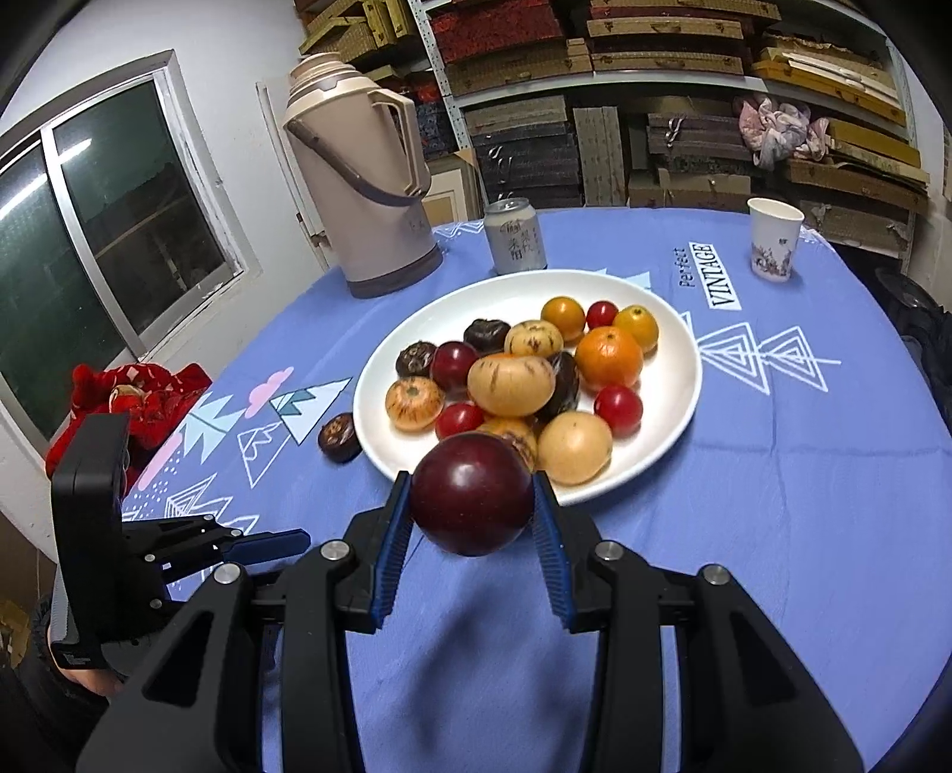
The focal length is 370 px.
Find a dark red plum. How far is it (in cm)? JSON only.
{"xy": [470, 506], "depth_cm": 10.0}
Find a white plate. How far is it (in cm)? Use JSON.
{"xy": [670, 429], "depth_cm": 18.1}
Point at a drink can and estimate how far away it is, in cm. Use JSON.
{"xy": [515, 238], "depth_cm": 38.8}
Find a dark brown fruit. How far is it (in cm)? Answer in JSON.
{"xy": [340, 439], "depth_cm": 26.9}
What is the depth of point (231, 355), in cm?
120.8
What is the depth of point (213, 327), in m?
1.132
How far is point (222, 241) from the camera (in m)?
1.138
